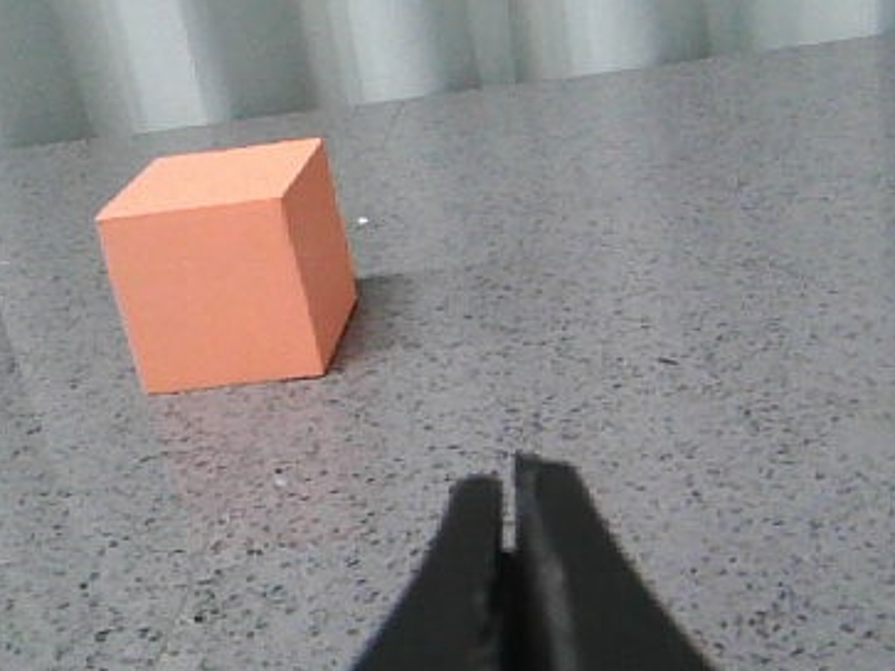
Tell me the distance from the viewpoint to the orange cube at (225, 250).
It's 14.9 inches away.
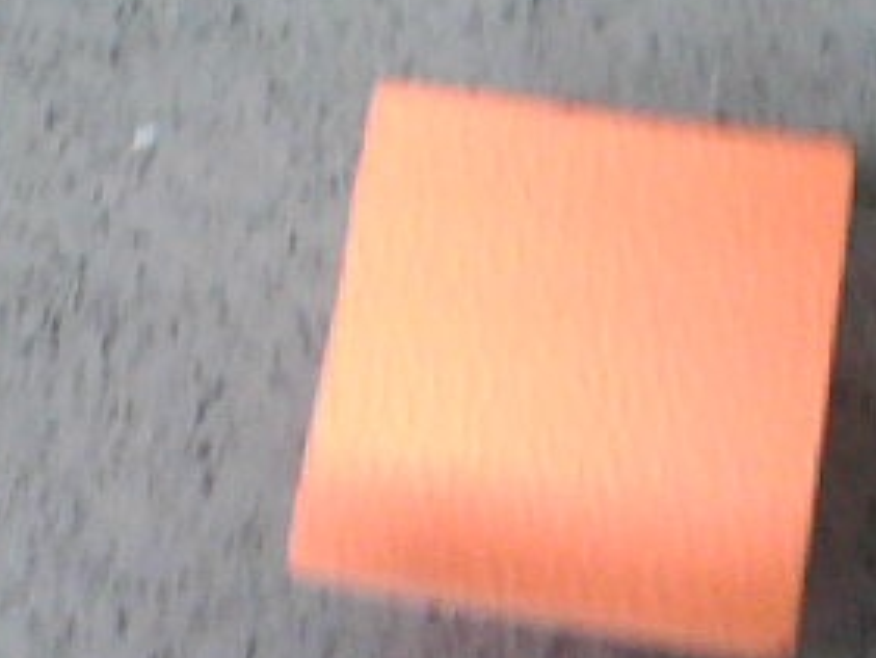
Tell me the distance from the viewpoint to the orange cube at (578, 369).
It's 7.2 inches away.
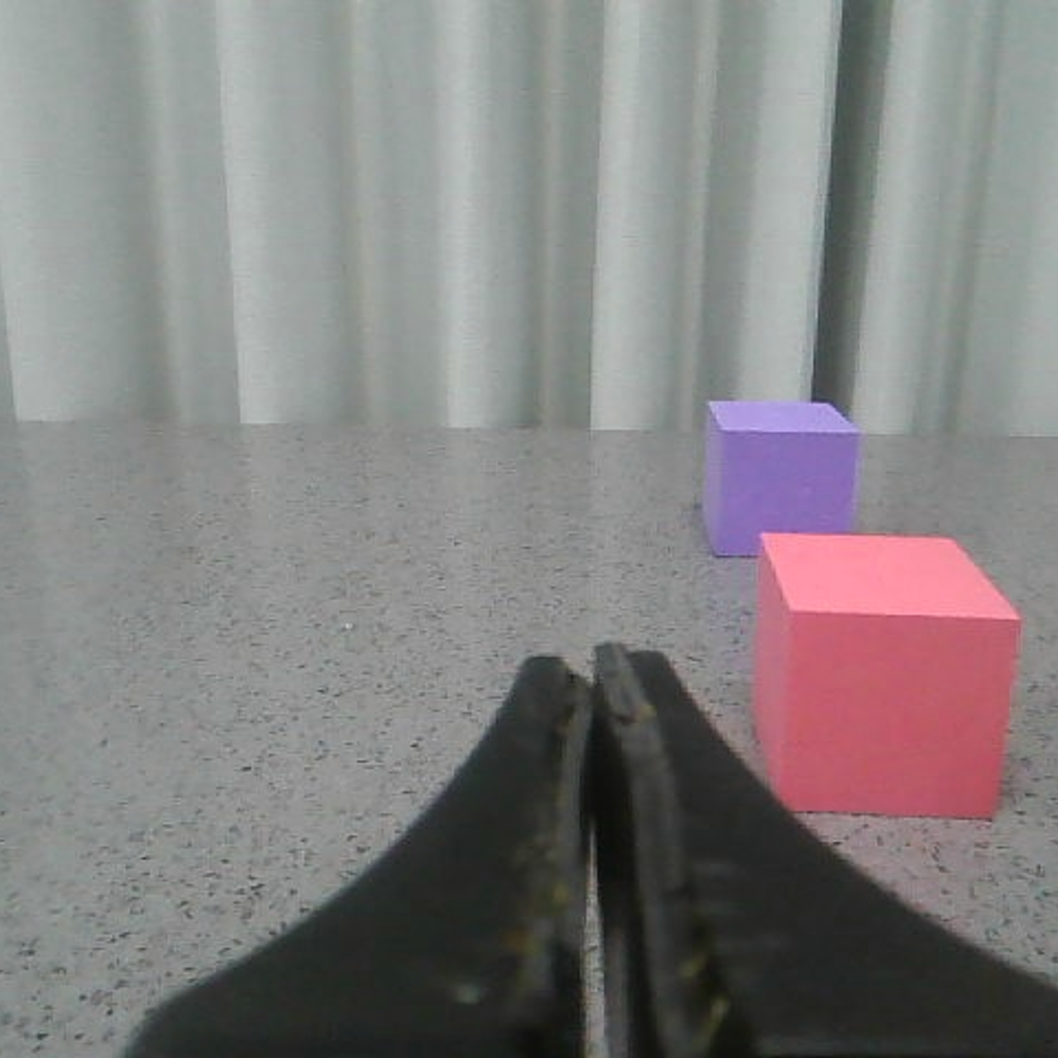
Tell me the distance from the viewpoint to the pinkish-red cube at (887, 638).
It's 11.1 inches away.
